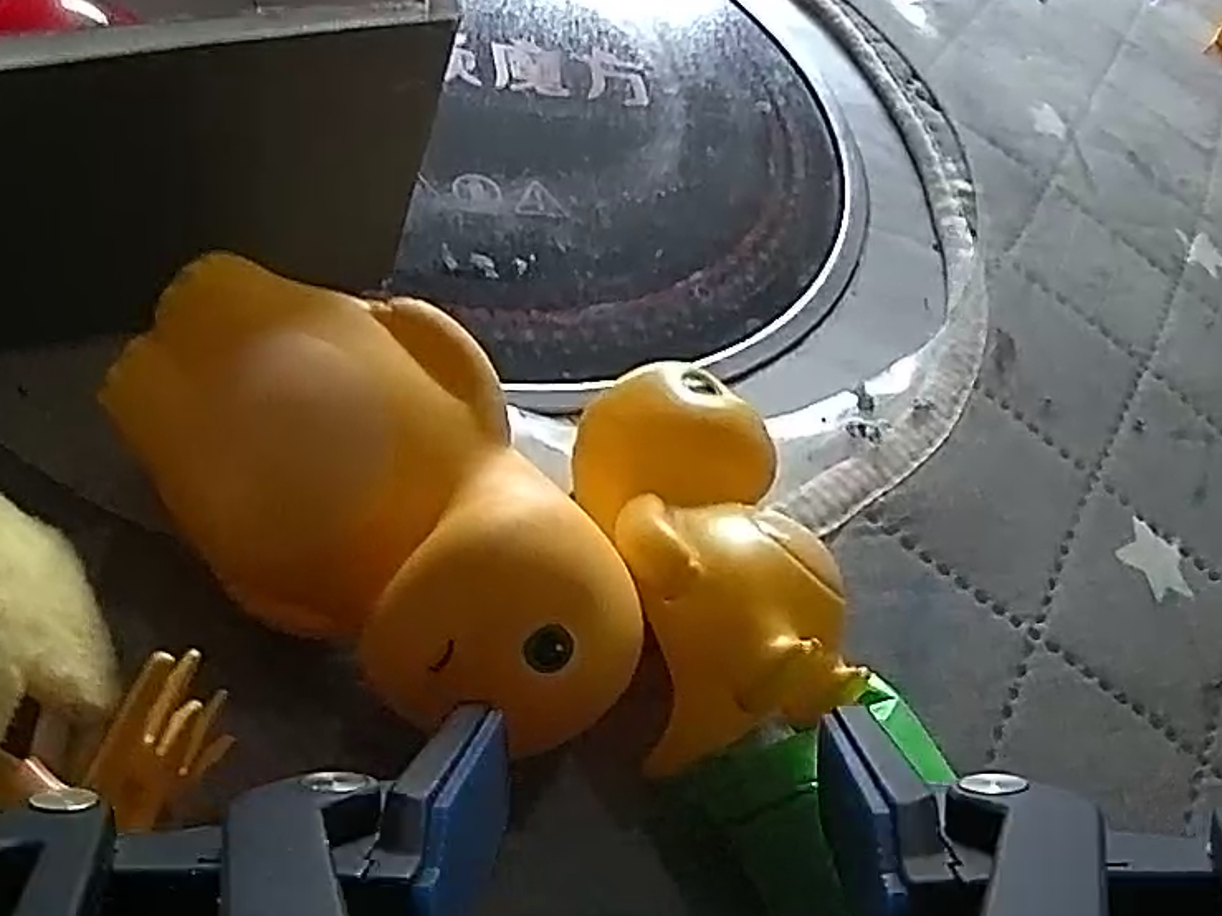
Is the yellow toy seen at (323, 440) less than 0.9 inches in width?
No

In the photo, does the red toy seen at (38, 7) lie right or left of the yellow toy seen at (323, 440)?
left

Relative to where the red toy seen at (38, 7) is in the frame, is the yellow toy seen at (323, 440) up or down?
down

